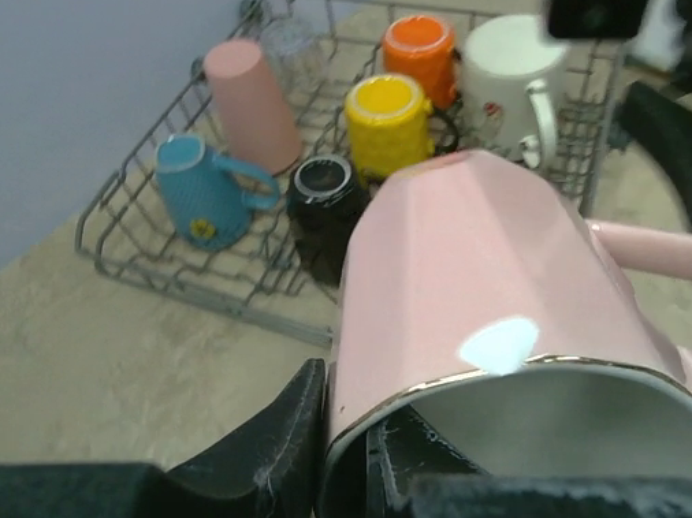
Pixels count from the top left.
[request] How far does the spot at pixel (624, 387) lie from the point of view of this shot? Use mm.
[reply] About 127mm.
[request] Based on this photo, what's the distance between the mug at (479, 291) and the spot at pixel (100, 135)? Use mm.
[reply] Looks like 646mm.
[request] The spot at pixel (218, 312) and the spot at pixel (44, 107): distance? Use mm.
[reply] Estimated: 292mm.
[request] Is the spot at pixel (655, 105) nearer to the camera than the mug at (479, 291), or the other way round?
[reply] The closer one is the mug at (479, 291).
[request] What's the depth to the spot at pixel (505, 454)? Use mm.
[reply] Somewhere near 151mm.
